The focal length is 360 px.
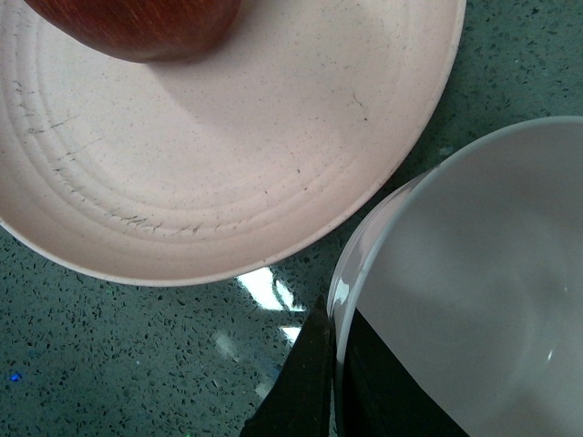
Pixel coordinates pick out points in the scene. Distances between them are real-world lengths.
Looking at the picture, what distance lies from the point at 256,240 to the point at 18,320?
0.14 metres

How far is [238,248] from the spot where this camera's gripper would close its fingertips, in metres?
0.06

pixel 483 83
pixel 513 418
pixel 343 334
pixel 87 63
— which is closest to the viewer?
pixel 343 334

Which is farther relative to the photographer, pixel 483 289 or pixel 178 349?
pixel 178 349

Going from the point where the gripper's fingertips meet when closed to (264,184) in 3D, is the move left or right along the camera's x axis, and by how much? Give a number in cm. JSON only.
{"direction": "left", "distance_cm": 2.0}

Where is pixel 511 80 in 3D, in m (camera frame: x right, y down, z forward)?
(0.096, -0.062, 0.156)

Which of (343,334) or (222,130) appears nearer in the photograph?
(343,334)

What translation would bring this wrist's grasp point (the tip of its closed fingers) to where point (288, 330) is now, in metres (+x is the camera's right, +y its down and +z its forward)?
(-0.009, 0.025, 0.062)

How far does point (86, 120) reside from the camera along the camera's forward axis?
177mm

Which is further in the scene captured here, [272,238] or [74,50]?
[74,50]

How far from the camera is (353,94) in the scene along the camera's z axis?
0.16 metres

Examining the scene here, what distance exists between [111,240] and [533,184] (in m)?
0.17

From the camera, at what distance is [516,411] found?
0.13 m

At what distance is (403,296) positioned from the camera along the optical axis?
0.13 m

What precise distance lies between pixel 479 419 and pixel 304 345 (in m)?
0.10

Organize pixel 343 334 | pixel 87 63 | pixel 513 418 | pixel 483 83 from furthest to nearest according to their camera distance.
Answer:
1. pixel 87 63
2. pixel 483 83
3. pixel 513 418
4. pixel 343 334

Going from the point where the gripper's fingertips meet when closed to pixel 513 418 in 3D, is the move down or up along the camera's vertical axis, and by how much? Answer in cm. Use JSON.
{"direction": "down", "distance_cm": 5.0}

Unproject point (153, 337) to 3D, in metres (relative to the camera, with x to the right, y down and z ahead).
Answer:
(-0.066, 0.054, 0.172)

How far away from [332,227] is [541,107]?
4.24 inches

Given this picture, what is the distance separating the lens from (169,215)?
0.17 meters

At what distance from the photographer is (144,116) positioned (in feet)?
0.57

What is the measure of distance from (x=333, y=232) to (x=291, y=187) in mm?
28

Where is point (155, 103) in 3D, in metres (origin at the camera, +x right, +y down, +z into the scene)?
(-0.065, -0.057, 0.173)

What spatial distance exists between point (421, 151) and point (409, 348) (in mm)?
83

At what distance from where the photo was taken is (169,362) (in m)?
0.17

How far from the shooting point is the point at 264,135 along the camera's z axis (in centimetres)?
16.4

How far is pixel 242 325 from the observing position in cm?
16.5
